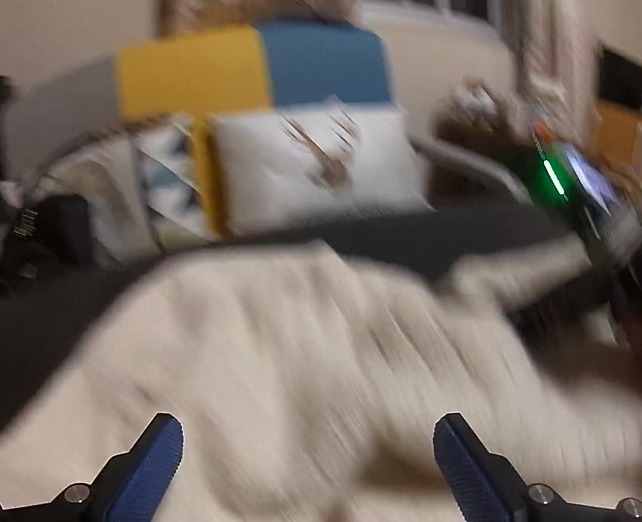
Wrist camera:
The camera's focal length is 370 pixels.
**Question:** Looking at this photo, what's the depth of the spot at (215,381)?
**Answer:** Around 22.4 centimeters.

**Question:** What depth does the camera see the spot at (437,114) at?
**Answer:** Roughly 137.6 centimeters.

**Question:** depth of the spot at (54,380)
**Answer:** It's roughly 25.2 centimeters from the lens.

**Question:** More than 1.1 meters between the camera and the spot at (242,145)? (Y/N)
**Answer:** N.

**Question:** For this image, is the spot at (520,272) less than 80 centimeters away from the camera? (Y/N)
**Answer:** Y.

